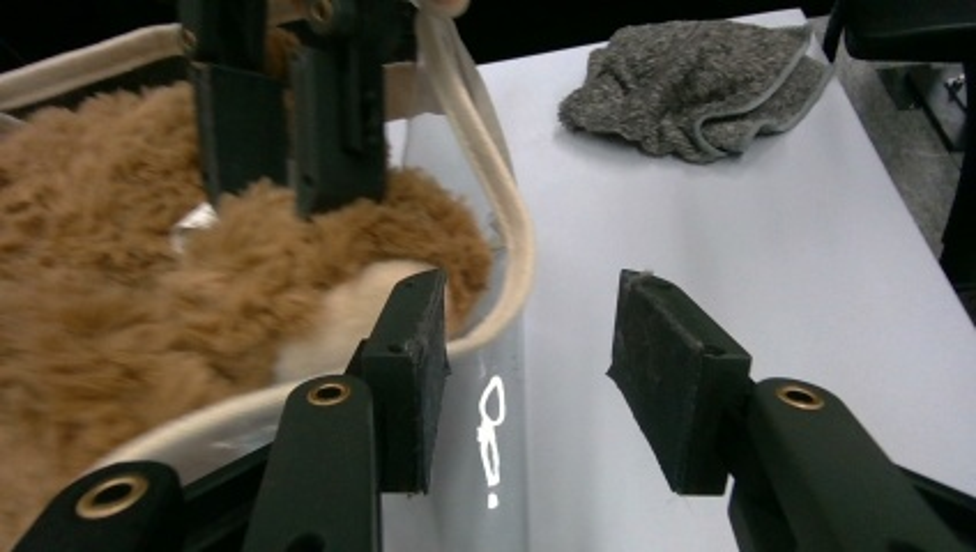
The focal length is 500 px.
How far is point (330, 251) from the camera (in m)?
0.12
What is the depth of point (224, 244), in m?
0.12
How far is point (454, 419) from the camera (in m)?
0.28
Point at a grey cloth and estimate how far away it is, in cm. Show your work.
Position in the image: (696, 86)
Edges: (572, 92), (820, 92)
Size in the image = 820 - 572 = 248 px
Actual size ≈ 17.6 cm
Distance from the camera = focal length × actual size / size in the image = 500 × 17.6 / 248 = 35.5 cm
